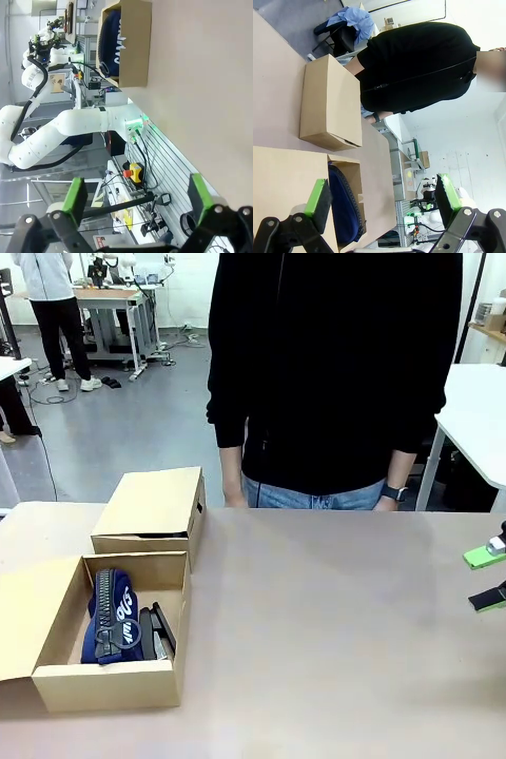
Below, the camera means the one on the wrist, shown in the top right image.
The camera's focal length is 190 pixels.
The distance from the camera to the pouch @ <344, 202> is 0.43 metres.
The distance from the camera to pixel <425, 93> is 0.84 metres.
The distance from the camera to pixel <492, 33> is 2.42 metres.
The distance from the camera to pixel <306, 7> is 1.91 metres.
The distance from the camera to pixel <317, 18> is 2.15 metres.
